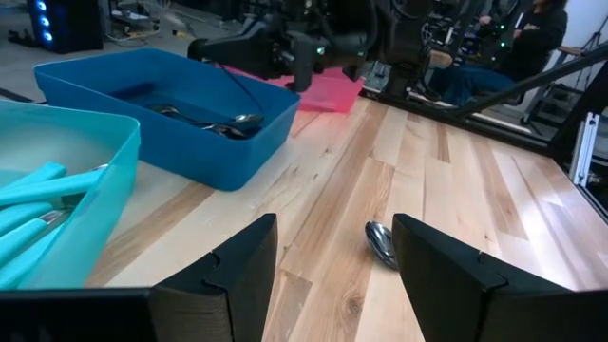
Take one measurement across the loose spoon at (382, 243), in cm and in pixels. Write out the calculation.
Actual span ≈ 4.6 cm
Edge pixels: (374, 220), (390, 267)
Apparent span = √((390 − 374)² + (267 − 220)²) = 50 px
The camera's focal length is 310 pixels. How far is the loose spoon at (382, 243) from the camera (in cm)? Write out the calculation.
Depth = focal length × actual span ÷ apparent span = 310 × 4.6 ÷ 50 = 28.5 cm
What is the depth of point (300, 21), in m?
0.327
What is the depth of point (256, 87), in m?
0.430
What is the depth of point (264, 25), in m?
0.327
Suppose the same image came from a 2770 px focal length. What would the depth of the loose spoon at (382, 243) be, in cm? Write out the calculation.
Depth = focal length × actual span ÷ apparent span = 2770 × 4.6 ÷ 50 = 254.8 cm
